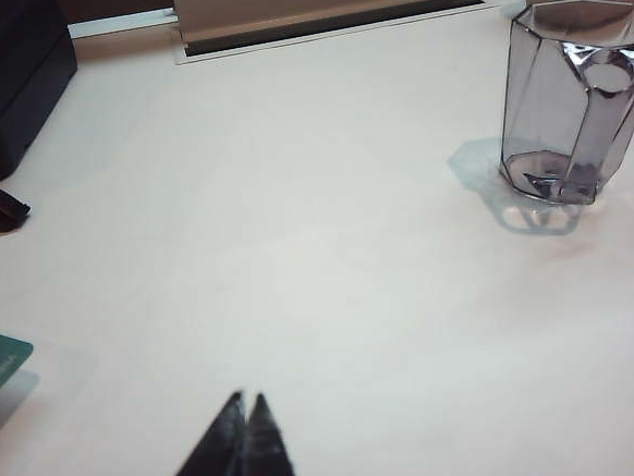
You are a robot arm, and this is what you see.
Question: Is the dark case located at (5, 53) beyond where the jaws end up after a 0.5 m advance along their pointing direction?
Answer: Nope

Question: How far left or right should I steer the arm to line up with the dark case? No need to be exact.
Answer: Close to 0.23 m left.

